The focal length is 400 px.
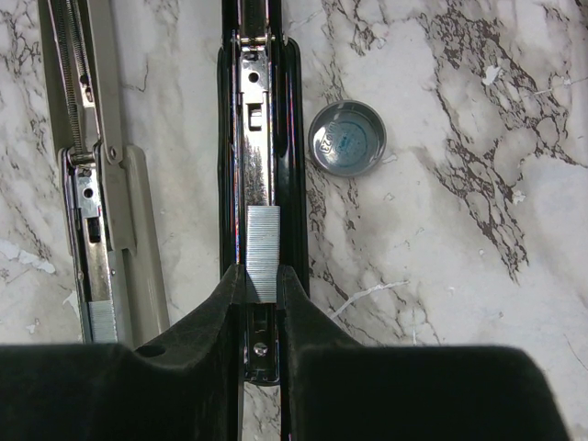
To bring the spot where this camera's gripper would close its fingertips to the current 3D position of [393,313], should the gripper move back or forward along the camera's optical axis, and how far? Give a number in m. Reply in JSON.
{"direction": "forward", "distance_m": 0.037}

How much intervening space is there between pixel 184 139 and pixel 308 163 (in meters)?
0.060

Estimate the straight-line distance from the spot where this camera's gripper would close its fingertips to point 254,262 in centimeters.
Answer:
0.6

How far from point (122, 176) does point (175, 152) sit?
0.027 m

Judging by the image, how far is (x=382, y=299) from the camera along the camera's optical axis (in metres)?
0.186

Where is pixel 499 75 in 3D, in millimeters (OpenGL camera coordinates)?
(91, 64, -179)

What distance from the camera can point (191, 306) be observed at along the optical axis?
19.1 cm

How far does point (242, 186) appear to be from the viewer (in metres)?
0.155

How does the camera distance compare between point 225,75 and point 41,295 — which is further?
point 41,295

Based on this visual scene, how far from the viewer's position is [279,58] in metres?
0.160

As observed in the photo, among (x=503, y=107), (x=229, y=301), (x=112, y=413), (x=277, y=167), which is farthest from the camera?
(x=503, y=107)

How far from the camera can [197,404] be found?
5.2 cm

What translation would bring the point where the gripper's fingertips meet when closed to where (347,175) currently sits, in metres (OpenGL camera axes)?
(0.033, 0.039, -0.021)

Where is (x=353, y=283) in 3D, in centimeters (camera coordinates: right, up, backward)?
(2.7, -2.9, -18.6)

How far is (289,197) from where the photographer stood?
163mm

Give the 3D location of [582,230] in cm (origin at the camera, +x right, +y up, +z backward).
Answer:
(12.8, -0.4, -18.0)

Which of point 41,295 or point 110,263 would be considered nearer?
point 110,263

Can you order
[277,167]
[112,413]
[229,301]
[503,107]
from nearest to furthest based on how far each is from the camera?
[112,413] < [229,301] < [277,167] < [503,107]

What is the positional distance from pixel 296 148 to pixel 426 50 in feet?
0.247

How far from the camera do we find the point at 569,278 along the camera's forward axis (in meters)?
0.181

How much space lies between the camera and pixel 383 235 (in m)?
0.184

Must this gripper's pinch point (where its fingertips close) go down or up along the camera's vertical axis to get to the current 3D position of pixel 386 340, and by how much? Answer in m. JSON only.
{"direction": "down", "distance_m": 0.036}

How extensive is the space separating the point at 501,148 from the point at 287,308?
0.445 ft

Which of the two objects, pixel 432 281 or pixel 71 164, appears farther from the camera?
pixel 432 281

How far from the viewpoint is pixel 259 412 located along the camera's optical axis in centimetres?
19.2

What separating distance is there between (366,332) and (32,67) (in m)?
0.205
